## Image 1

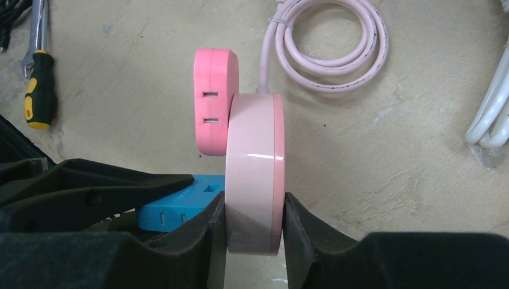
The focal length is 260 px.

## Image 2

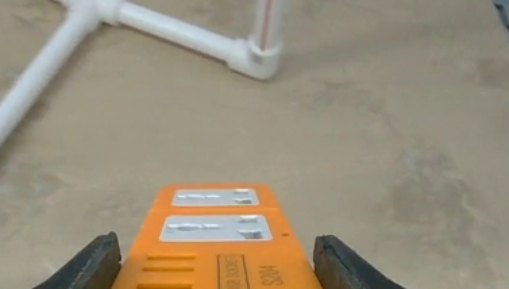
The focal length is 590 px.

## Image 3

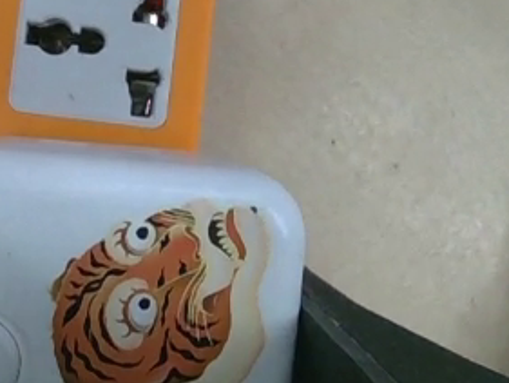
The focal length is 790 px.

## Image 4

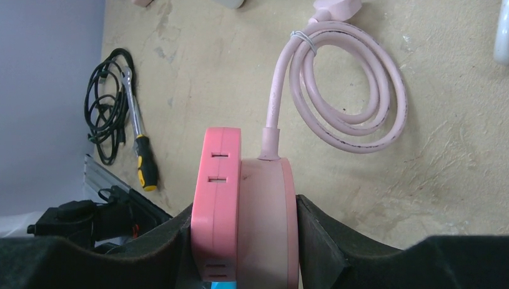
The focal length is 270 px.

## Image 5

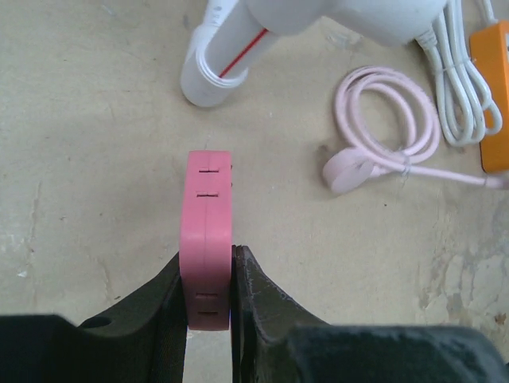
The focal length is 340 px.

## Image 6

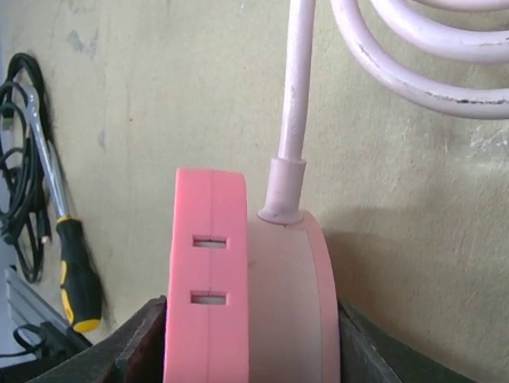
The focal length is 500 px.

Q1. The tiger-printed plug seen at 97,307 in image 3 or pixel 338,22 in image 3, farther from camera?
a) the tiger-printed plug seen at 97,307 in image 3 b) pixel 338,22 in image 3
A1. b

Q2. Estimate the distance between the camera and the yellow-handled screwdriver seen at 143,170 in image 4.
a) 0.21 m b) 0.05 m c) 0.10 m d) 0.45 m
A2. d

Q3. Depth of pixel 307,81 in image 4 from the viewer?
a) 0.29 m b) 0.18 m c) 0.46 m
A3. b

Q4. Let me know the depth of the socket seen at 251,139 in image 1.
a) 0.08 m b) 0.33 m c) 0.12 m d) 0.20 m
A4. c

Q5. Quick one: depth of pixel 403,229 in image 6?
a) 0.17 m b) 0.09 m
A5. a

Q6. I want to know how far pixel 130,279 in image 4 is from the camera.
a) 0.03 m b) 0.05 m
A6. b

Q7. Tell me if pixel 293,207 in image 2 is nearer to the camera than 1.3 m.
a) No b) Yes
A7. b

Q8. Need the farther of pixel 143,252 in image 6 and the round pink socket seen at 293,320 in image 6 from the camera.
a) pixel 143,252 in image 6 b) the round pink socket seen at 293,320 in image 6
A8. a

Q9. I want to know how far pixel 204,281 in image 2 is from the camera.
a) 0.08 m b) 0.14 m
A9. b

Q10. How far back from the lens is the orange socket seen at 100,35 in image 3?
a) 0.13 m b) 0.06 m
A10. a

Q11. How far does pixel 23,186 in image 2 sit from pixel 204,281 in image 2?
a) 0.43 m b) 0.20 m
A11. a

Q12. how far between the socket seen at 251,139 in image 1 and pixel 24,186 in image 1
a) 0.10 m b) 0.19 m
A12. a

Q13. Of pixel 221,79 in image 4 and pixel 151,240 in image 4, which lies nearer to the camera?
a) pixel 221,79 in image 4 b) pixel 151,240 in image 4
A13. b

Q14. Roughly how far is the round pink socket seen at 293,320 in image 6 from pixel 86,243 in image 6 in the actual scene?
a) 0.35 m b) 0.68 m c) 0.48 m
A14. a

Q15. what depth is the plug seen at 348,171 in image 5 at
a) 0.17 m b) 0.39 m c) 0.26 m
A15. c

